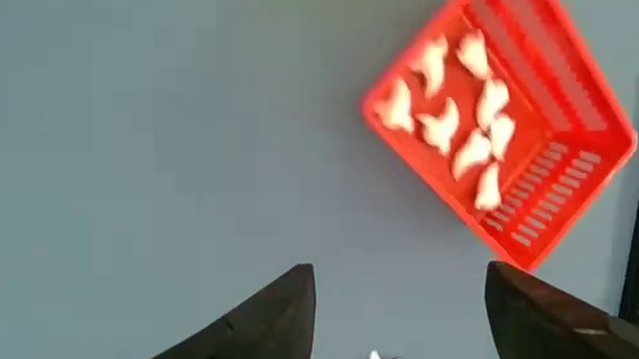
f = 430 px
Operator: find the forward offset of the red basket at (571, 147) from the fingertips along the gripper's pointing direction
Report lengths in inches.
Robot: 7.4
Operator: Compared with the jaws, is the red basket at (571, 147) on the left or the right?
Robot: right
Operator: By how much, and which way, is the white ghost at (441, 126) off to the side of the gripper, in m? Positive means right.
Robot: 0.038
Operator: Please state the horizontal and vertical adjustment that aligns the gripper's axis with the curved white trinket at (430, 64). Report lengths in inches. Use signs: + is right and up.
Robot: (1.1, 2.1)
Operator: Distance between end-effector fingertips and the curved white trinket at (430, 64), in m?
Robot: 0.175
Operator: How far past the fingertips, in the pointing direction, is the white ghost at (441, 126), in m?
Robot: 0.168
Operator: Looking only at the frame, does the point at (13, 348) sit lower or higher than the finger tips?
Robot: lower
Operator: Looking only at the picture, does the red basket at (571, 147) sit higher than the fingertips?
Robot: yes
